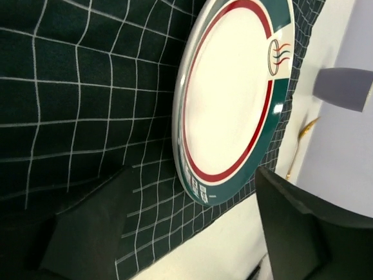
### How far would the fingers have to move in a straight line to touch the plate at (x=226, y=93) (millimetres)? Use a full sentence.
The straight-line distance between the gripper tips and the plate at (x=226, y=93) is 90 millimetres.

